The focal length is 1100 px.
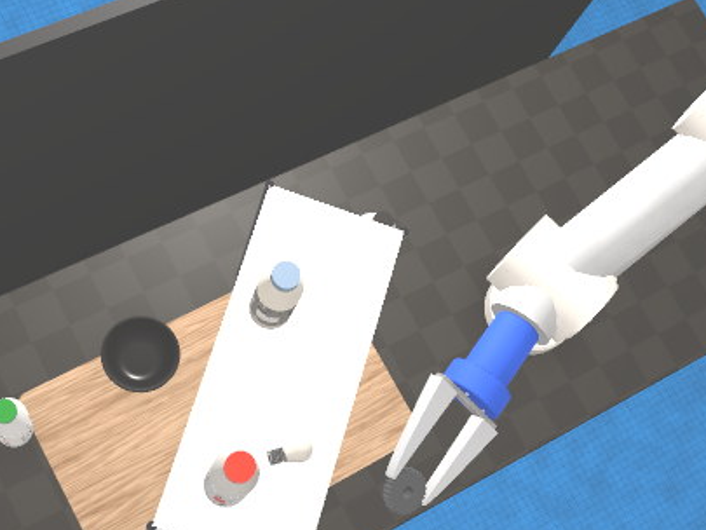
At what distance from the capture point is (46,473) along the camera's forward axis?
1485 mm

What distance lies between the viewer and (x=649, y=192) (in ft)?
4.071

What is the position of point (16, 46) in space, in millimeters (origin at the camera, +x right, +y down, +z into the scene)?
(-394, -256, 1281)

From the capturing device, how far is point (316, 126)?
2.072m

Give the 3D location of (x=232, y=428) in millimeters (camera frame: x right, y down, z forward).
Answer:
(-132, 178, 1194)

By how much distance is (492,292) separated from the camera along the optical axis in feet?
5.457

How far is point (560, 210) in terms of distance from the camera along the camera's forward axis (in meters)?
1.765

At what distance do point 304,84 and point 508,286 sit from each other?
0.687 meters

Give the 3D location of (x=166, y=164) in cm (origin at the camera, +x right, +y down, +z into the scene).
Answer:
(-31.7, -17.0, 185.8)

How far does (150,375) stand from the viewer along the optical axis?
1.549m

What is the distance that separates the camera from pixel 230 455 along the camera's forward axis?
1.033 m

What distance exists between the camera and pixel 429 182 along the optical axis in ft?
5.688

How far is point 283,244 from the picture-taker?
1270 millimetres
